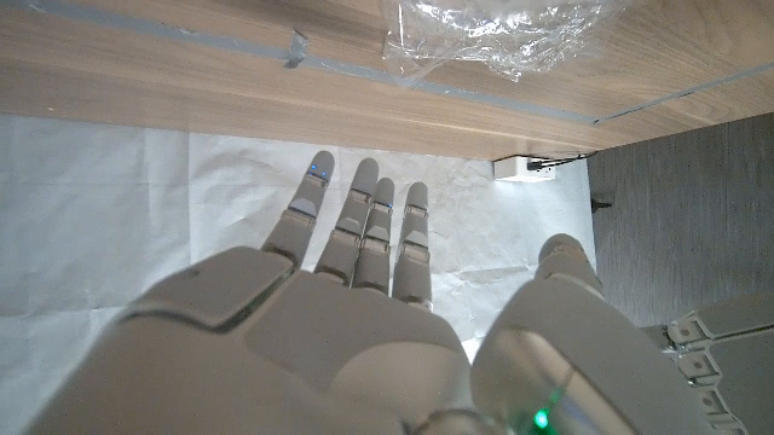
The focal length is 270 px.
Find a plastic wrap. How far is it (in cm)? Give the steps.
Location: (520, 35)
Endpoints: (386, 42), (587, 42)
Size in the image = 587 - 386 = 201 px
Actual size ≈ 16.8 cm
Distance = focal length × actual size / size in the image = 270 × 16.8 / 201 = 22.6 cm
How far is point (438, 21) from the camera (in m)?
0.195
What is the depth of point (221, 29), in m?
0.206
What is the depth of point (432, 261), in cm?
54.6
